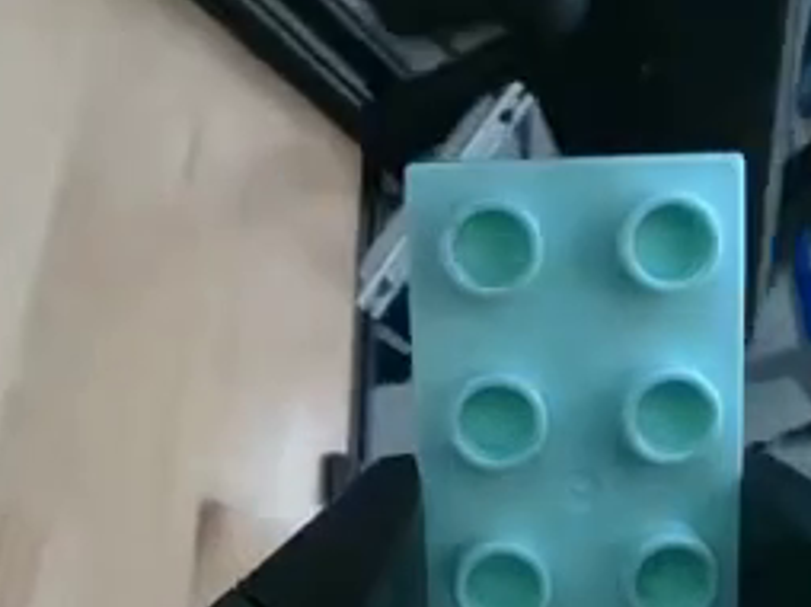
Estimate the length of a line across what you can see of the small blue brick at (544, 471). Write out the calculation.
True size ≈ 3.1 cm
Opposite edges: (419, 471), (739, 471)
Size in pixels = 739 - 419 = 320 px
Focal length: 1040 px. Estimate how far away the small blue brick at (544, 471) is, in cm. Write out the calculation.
Depth = focal length · true size / size in pixels = 1040 · 3.1 / 320 = 10.1 cm
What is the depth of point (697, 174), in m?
0.10
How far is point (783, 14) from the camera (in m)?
0.13
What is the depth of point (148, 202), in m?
0.45
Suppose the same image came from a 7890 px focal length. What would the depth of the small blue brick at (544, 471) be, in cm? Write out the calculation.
Depth = focal length · true size / size in pixels = 7890 · 3.1 / 320 = 76.4 cm
